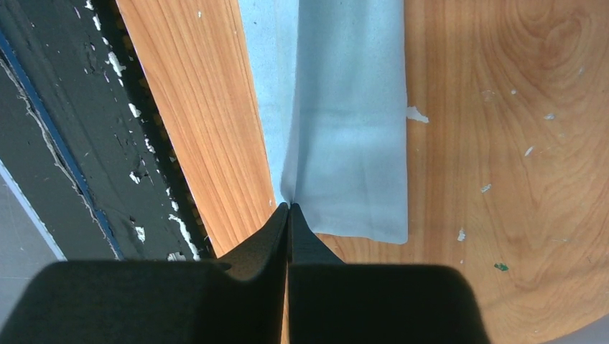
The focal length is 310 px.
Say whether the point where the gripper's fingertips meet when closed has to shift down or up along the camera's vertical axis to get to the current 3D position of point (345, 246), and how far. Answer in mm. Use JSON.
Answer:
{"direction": "down", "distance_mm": 21}

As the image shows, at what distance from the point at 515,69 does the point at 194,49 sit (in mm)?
126

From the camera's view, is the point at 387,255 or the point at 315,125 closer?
the point at 315,125

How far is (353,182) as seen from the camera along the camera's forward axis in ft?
0.46

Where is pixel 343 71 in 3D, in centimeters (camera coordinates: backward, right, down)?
(-12.1, 1.6, -3.9)

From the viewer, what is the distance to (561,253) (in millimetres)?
134

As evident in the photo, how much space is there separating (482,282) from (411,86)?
105mm

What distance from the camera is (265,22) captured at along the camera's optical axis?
0.12 m

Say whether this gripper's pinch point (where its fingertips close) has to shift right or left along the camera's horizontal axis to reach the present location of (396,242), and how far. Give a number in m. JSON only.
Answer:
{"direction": "right", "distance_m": 0.052}

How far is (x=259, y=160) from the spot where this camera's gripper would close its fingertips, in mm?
29

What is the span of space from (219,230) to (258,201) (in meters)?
0.04

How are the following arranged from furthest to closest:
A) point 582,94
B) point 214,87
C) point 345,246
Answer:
1. point 345,246
2. point 214,87
3. point 582,94

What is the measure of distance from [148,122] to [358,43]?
0.372 feet

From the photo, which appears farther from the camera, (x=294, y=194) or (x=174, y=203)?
(x=174, y=203)

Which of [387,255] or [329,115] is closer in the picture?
[329,115]

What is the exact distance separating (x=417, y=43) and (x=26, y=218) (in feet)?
0.91

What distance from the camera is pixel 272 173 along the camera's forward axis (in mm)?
152

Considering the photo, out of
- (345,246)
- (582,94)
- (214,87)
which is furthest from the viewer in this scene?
(345,246)

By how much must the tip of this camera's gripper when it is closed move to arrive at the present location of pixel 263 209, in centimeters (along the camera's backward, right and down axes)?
(-1.6, -1.4, 0.2)

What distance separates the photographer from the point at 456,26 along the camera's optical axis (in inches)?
4.18

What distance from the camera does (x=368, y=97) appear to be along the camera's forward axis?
0.12 meters

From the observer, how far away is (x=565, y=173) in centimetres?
11.8

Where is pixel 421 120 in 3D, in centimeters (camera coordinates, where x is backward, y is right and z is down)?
(-12.3, 4.8, -2.0)

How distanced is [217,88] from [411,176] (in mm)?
95

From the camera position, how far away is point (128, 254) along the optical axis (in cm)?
21.3

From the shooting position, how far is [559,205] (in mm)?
125

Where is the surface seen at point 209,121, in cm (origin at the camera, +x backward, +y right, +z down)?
(-14.9, -4.5, -2.4)
